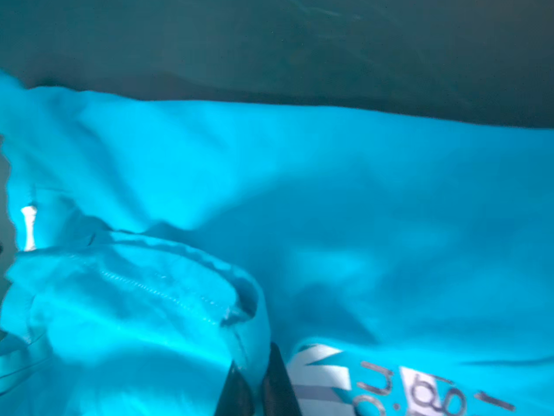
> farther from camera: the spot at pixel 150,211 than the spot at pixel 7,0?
nope
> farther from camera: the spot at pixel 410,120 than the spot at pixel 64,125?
nope
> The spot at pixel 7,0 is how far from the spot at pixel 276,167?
It's about 19.7 cm.
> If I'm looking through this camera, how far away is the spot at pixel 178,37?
About 13.3 cm from the camera.
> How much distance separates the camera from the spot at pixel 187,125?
Depth: 12.7 cm.
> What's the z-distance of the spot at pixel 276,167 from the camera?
Looks like 12.1 cm.
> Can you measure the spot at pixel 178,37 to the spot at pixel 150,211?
Around 7.8 cm.
